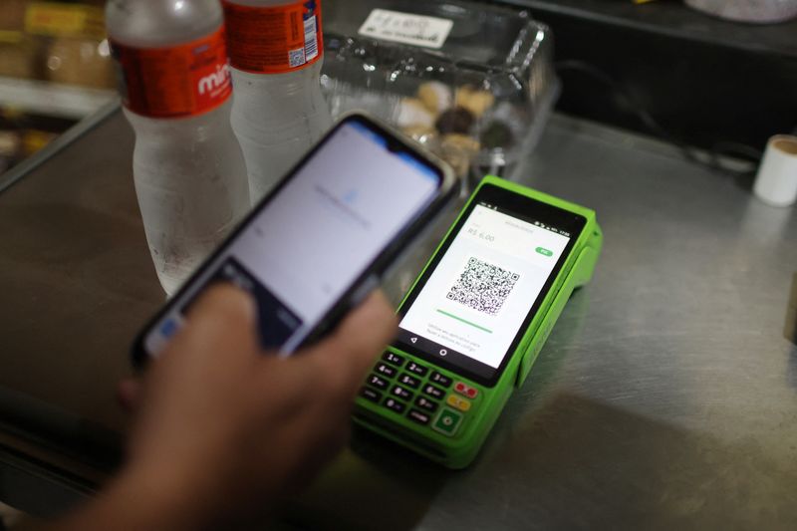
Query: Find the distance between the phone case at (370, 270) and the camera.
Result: I'd estimate 47 centimeters.
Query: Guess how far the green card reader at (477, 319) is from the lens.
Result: About 56 centimeters.
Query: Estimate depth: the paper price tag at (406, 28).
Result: It's roughly 73 centimeters from the lens.
